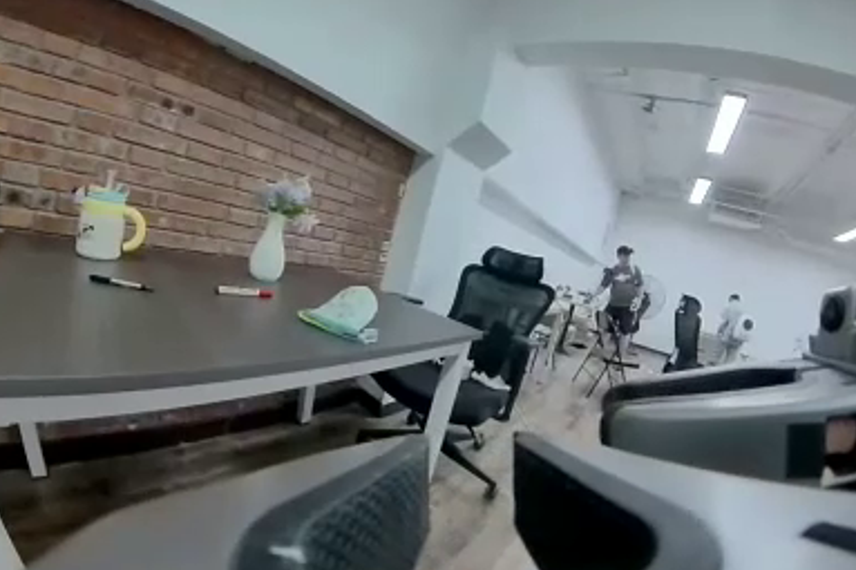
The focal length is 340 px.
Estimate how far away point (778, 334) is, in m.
4.00
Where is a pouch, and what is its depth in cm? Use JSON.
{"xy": [343, 307], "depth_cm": 75.1}
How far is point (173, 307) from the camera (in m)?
0.51
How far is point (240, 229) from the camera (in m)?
1.06
